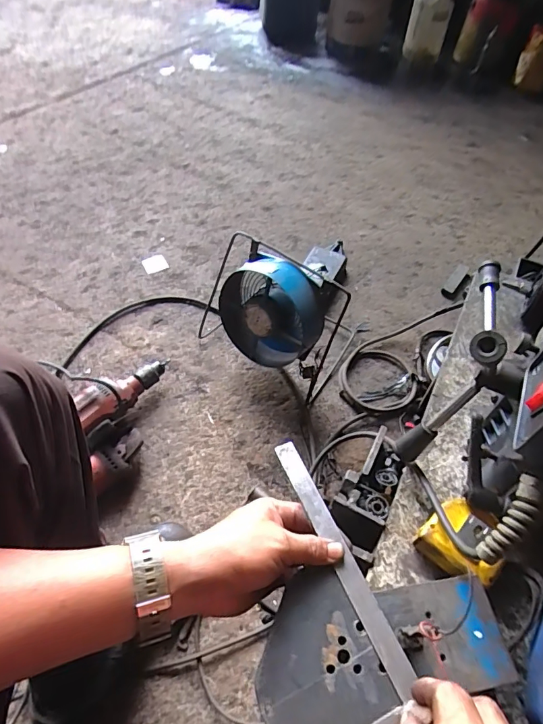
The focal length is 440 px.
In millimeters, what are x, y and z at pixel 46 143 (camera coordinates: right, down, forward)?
(-759, -737, 1483)

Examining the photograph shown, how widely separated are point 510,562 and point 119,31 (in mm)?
2560

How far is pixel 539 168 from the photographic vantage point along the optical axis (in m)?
1.421

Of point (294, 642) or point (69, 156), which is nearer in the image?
point (294, 642)

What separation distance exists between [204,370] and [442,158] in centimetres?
109.3

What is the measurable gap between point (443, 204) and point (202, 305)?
79.0 cm

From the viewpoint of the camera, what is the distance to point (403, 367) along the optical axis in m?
0.958

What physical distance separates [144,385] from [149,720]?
0.522 metres

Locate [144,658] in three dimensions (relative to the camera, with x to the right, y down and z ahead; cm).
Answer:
(-18.2, 42.4, 63.2)

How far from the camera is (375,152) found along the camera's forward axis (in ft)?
4.765

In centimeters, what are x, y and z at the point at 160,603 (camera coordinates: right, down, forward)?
(-7.9, 17.2, 31.4)

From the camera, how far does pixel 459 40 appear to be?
1776mm

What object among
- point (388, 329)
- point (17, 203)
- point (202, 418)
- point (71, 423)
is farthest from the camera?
point (17, 203)

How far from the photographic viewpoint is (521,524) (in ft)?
1.111

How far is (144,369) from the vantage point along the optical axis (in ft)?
2.897

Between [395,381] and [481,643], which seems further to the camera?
[395,381]

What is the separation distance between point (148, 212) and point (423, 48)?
1324mm

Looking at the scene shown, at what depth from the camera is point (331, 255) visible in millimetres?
1107

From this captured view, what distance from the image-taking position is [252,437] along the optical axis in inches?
33.65

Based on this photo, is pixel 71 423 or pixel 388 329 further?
pixel 388 329

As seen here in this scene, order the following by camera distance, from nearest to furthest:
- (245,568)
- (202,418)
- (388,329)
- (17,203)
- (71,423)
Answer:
1. (245,568)
2. (71,423)
3. (202,418)
4. (388,329)
5. (17,203)

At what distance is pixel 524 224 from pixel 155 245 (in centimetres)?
105.9

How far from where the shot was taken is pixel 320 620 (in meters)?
0.358
